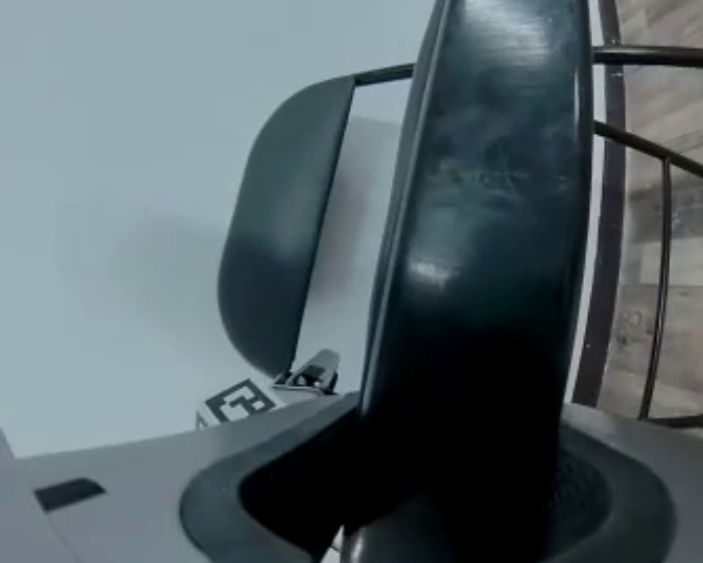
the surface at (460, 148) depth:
3.3 inches
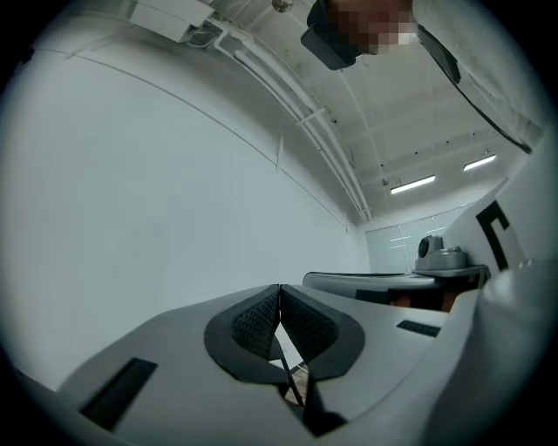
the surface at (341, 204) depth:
116.9 inches
